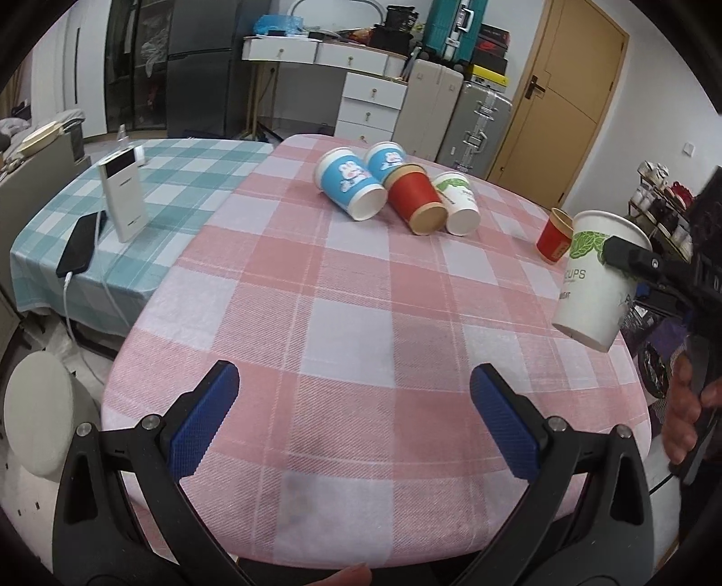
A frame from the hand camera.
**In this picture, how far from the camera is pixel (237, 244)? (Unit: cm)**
31.0

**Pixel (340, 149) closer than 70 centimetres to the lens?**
yes

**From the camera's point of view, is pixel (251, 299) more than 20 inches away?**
no

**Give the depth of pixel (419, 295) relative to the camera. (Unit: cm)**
31.8

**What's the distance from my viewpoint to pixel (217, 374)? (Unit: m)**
0.096

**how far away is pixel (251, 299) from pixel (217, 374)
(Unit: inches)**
6.9

